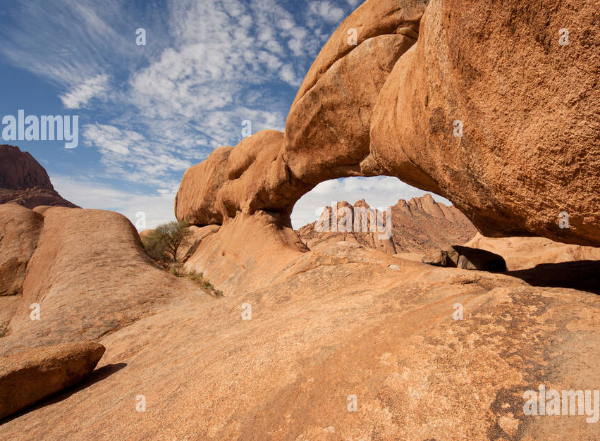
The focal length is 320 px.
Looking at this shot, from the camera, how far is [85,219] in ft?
49.1

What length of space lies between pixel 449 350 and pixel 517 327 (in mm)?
830

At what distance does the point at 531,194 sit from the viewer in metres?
3.46

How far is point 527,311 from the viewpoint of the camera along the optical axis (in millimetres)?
3177

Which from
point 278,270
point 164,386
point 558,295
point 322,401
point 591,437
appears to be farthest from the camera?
point 278,270

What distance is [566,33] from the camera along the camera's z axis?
8.49 ft

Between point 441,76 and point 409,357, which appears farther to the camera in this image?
point 441,76

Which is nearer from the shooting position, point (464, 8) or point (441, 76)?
point (464, 8)

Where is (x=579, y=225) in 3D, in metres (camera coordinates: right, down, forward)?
(3.18, 0.05, 3.15)

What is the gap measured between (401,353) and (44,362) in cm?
504

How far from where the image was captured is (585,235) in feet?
10.8

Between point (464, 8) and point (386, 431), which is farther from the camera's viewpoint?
point (464, 8)

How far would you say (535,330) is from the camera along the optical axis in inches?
114

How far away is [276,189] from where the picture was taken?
15337 millimetres

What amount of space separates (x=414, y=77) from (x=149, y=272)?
401 inches

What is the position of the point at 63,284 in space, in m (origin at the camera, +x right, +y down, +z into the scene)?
(-6.60, 1.97, 10.51)

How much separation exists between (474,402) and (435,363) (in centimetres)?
51

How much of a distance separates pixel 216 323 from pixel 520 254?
11766 millimetres

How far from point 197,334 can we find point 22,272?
38.4 ft

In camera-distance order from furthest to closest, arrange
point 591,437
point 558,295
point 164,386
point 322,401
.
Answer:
1. point 164,386
2. point 558,295
3. point 322,401
4. point 591,437

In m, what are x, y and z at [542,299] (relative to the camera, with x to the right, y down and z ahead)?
(2.92, 0.94, 3.32)

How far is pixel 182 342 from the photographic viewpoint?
5.65 meters

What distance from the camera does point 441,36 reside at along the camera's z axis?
4.55 m
